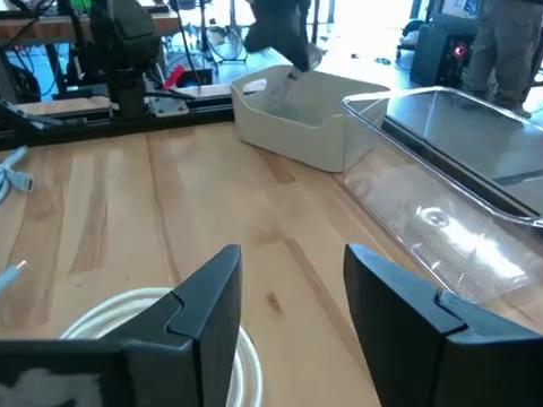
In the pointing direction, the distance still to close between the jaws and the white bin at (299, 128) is 36.3 cm.
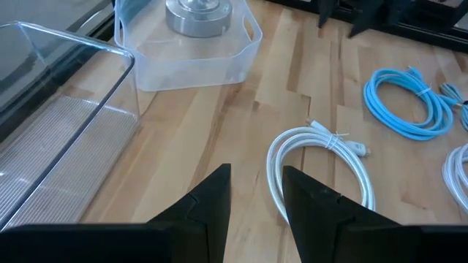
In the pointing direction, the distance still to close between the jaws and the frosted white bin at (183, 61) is 24.9 cm.
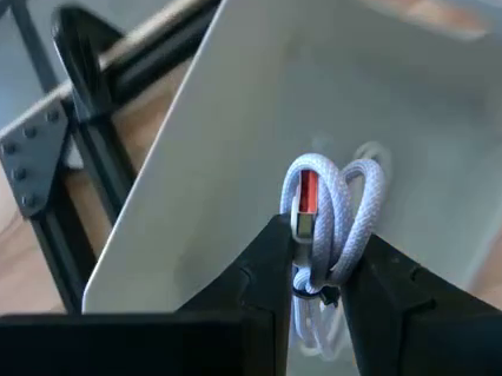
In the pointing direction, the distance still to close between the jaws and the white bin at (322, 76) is 14.9 cm.
